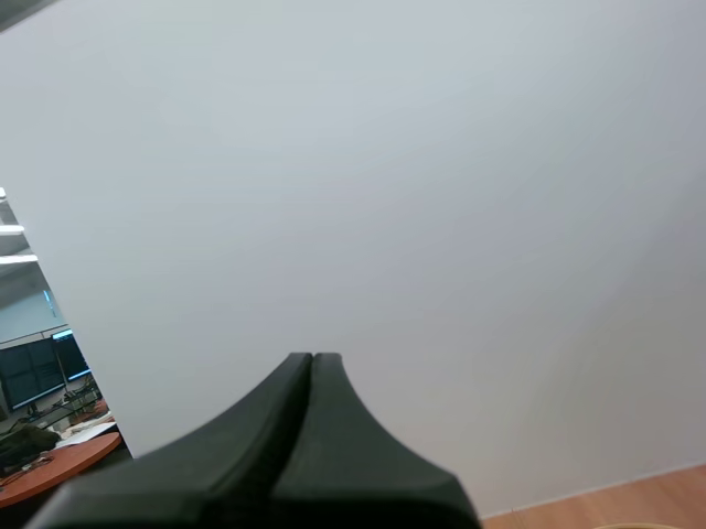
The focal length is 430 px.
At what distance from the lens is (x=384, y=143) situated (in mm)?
476

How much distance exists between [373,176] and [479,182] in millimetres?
117

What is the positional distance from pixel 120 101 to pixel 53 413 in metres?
2.266

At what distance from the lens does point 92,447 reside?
4.676 ft

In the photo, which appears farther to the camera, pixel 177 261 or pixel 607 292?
pixel 177 261

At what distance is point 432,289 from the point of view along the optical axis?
49.5 cm

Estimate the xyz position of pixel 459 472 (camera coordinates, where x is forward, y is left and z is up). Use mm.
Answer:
(520, -120, -255)

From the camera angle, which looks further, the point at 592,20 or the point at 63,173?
the point at 63,173

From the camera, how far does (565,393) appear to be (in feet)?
1.614

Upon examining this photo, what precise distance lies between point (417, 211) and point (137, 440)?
0.479 metres

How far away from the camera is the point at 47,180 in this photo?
52.7cm

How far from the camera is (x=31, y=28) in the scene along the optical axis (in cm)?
49.8

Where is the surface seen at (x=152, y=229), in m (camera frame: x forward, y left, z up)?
(0.521, 0.254, 0.041)

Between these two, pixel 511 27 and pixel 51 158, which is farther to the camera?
pixel 51 158

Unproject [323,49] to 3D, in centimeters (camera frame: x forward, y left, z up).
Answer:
(46.8, 4.1, 23.5)

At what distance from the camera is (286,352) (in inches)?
20.80

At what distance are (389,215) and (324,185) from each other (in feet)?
0.267

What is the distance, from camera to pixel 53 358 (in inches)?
87.32

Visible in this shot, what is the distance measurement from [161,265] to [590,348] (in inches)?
20.34

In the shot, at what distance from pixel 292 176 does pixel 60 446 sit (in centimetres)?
176.0

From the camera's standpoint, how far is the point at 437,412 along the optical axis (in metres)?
0.515
